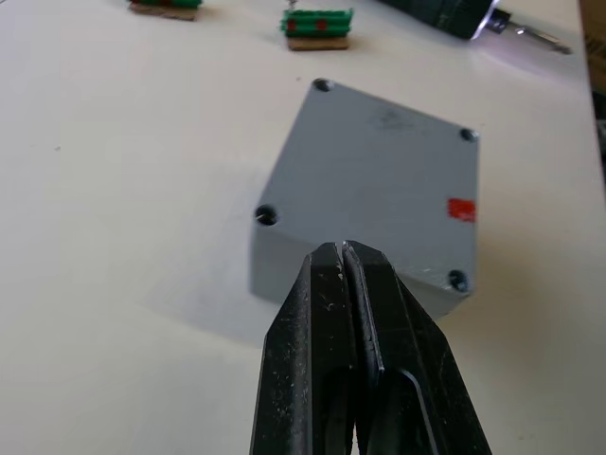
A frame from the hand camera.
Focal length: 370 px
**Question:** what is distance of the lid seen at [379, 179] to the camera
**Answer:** Close to 12.9 centimeters.

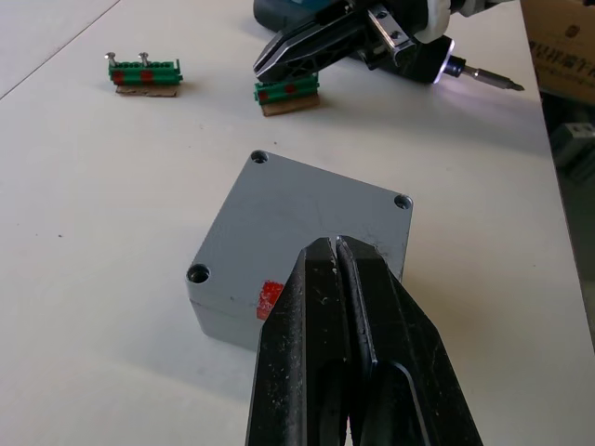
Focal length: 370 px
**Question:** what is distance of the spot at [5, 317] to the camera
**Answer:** Close to 16.1 centimeters.

